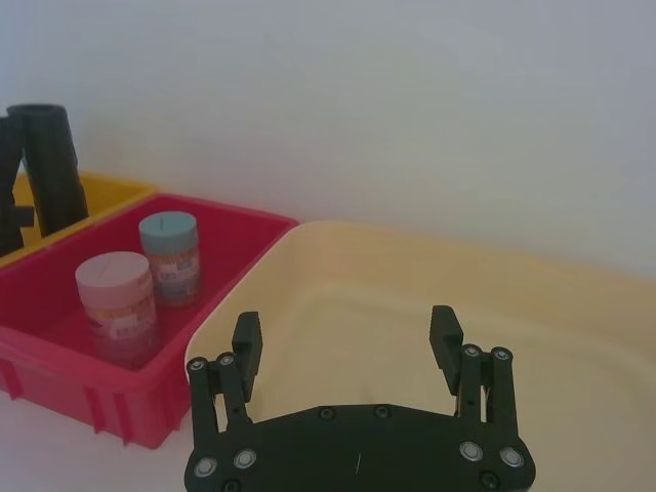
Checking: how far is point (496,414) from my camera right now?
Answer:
About 0.125 m.
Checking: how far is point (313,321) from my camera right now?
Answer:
About 0.378 m.
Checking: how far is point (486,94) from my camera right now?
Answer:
About 0.338 m.
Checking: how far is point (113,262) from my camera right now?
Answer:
About 0.301 m.
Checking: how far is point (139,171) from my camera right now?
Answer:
About 0.514 m.
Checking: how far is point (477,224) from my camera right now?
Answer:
About 0.387 m.
